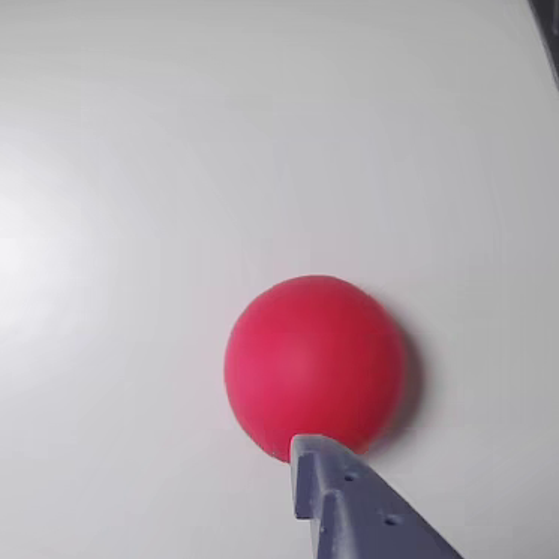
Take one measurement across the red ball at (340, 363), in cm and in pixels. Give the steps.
Physical size ≈ 6.1 cm
Edges: (225, 377), (408, 355)
Size in the image = √((408 - 225)² + (377 - 355)²) = 184 px
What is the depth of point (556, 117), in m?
0.311
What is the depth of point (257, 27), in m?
0.314
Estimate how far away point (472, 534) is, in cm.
29.7
